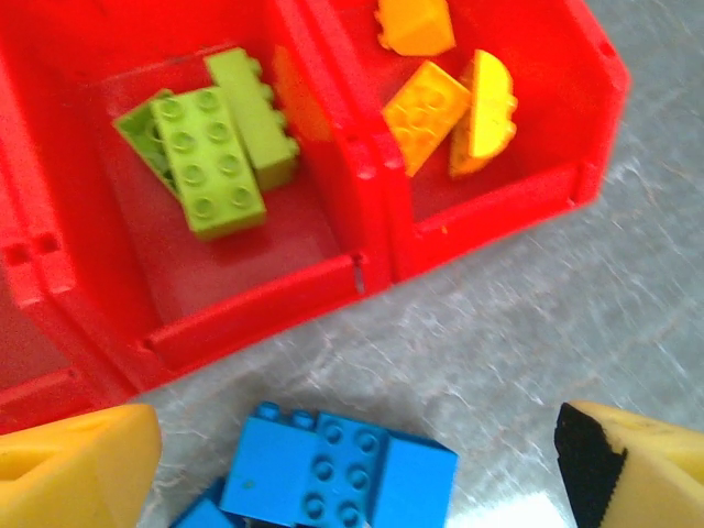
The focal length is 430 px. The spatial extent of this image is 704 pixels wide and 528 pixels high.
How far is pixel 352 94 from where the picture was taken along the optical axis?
0.164 metres

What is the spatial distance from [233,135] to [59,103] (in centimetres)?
7.8

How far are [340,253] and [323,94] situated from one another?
0.090 metres

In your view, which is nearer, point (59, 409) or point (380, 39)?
point (59, 409)

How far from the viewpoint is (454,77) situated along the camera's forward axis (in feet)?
0.850

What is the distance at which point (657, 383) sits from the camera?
242 mm

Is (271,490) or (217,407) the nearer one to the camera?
(271,490)

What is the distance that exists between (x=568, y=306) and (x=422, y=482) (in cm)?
13.0

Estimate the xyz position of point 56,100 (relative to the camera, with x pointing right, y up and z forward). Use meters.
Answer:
(-0.127, 0.072, 0.187)

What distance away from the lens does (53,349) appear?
0.206 metres

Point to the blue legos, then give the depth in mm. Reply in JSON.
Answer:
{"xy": [341, 473], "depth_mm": 193}

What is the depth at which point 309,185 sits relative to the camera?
237mm

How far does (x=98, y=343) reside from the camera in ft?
0.508

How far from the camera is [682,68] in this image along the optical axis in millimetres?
289

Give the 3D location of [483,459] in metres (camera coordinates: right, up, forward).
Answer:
(0.071, -0.101, 0.223)

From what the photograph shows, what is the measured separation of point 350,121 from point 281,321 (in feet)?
0.288

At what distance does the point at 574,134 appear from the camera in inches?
8.48
